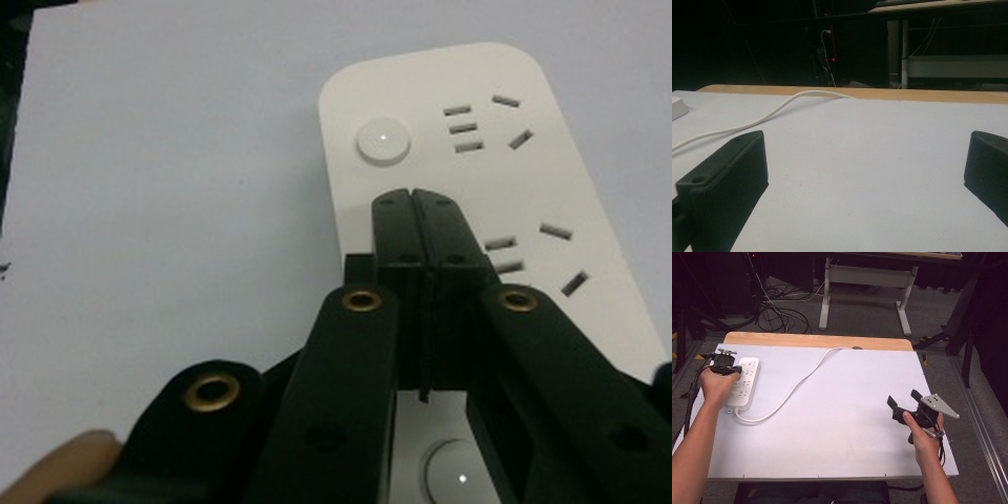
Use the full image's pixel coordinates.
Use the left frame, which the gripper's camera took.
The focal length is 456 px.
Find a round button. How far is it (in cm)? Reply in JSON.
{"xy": [383, 139], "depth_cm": 12.4}
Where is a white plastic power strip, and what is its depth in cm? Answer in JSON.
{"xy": [519, 179], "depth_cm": 12.0}
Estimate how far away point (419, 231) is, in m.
0.09
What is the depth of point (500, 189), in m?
0.12
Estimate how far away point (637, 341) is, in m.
0.10
